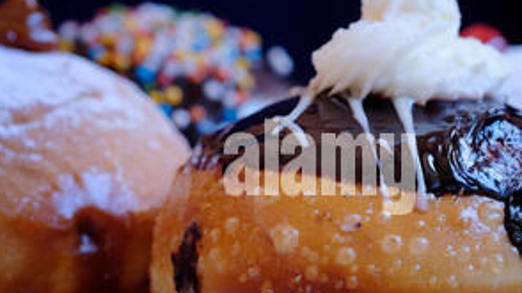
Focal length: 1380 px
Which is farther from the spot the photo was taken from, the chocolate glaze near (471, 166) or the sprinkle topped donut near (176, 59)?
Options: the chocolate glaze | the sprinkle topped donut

the sprinkle topped donut

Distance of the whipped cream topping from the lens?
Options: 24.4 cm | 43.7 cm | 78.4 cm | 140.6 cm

24.4 cm

